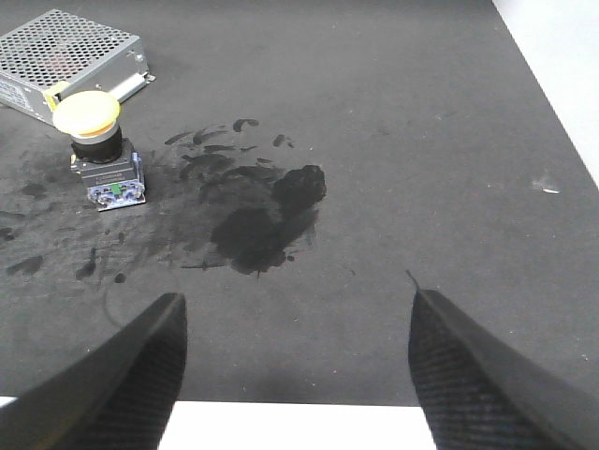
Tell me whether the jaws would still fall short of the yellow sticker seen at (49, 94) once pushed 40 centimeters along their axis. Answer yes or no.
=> No.
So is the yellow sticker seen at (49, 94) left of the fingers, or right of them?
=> Left.
